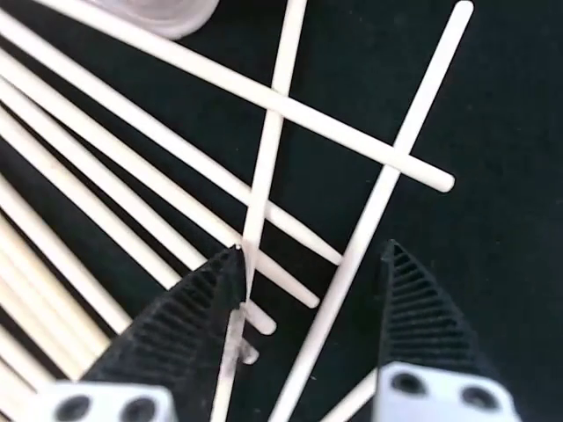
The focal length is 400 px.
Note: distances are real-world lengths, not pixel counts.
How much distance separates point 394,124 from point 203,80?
0.065 m

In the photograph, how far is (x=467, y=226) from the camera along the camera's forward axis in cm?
14.6

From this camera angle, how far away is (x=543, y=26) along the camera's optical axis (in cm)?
13.8

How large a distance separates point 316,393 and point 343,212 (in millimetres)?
69

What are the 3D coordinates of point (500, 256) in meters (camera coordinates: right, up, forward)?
(0.084, -0.019, 0.150)

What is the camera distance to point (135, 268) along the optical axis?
5.26 inches

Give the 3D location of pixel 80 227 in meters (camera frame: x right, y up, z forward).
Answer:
(-0.063, -0.007, 0.129)

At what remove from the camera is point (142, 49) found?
12.0 centimetres

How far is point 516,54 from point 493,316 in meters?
0.096

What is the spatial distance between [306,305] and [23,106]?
111 millimetres

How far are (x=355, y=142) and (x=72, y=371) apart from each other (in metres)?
0.121

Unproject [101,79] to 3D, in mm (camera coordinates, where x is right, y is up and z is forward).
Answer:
(-54, 39, 123)

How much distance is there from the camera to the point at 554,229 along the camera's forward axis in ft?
0.497

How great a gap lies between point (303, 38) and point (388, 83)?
0.105ft

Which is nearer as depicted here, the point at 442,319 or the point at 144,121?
the point at 442,319

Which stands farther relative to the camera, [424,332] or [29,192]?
[29,192]

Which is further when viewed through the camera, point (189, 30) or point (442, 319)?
point (189, 30)

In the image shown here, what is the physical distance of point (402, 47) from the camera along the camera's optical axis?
0.436ft

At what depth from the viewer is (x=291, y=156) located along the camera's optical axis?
0.134m

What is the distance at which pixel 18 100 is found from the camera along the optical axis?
0.391 feet

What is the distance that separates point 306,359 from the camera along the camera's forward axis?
0.146 metres
